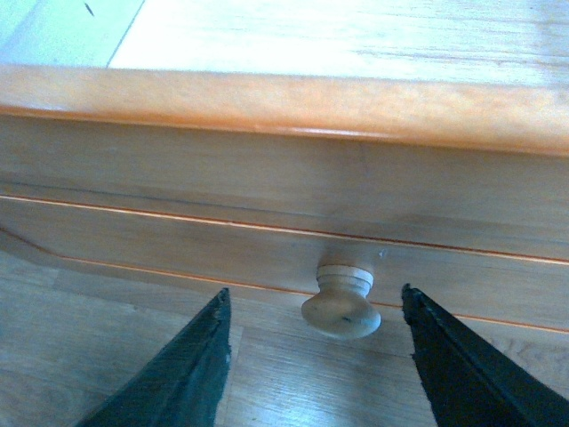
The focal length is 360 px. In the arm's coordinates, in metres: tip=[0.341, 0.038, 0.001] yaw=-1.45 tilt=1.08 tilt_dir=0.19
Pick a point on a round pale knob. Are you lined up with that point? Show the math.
Round pale knob: pixel (343, 304)
Where the gripper would land, going straight down: (314, 306)
Error right in the image ~ 0.008 m
Error up in the image ~ -0.001 m
Image right, in the arm's axes = (cos(yaw), sin(yaw)) = (cos(-1.45), sin(-1.45)) = (0.121, -0.993)
Image up, in the arm's axes = (-sin(yaw), cos(yaw)) = (0.993, 0.121)
Move = error right * image right + error up * image up = 0.008 * (0.121, -0.993) + (-0.001) * (0.993, 0.121) = (0.000, -0.008) m
Target = tip + move = (0.341, 0.038) + (0.000, -0.008) = (0.341, 0.030) m
Distance to move = sqrt(0.000**2 + (-0.008)**2) = 0.008 m
Lined up (within 0.02 m)? 0.008 < 0.02, so yes
